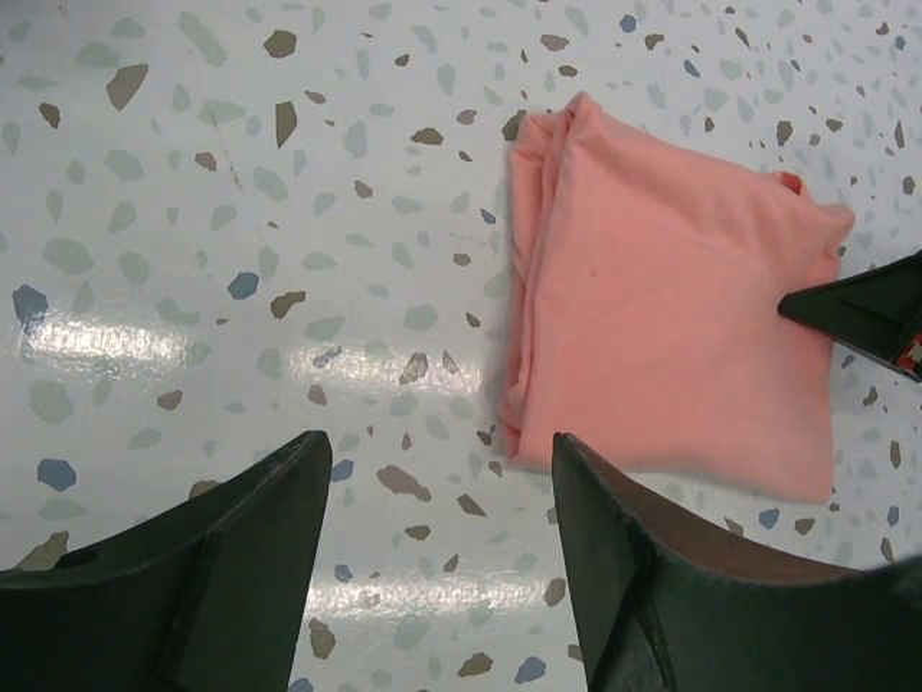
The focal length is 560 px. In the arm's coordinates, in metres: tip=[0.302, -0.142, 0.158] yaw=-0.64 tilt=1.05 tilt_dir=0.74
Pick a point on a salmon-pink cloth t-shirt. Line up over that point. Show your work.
Salmon-pink cloth t-shirt: pixel (657, 253)
Spot straight below the gripper: (356, 445)
Gap right in the picture ≈ 0.173 m
Gap up in the picture ≈ 0.115 m
Picture right, in the arm's axes = (cos(yaw), sin(yaw)) = (cos(-0.64), sin(-0.64)) = (0.802, -0.597)
Picture up, in the arm's axes = (-sin(yaw), cos(yaw)) = (0.597, 0.802)
Move = gap right * picture right + gap up * picture up = 0.173 * (0.802, -0.597) + 0.115 * (0.597, 0.802) = (0.207, -0.011) m
Target = tip + move = (0.302, -0.142) + (0.207, -0.011) = (0.509, -0.153) m
Length of the move = sqrt(0.207^2 + (-0.011)^2) = 0.207 m
Lined up before moving (within 0.02 m)? 0.207 >= 0.02, so no
